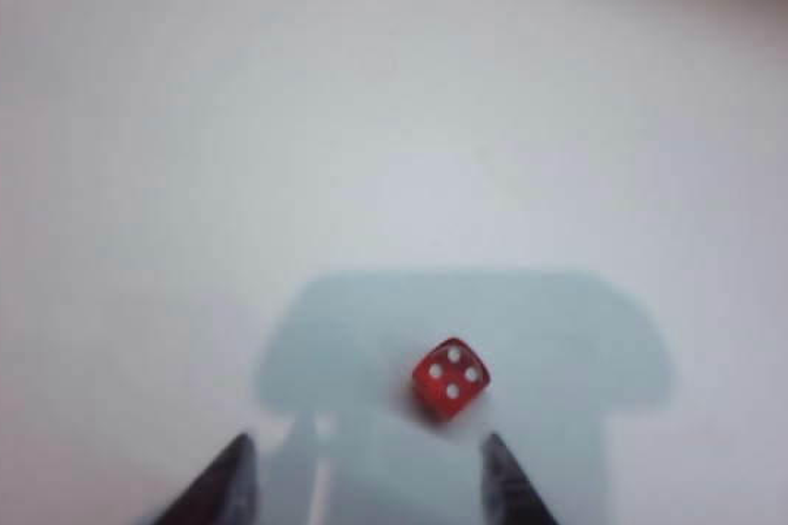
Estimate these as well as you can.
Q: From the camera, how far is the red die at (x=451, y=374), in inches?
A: 5.2 inches from the camera.
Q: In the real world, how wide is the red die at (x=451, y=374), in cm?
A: 1.4 centimetres wide.
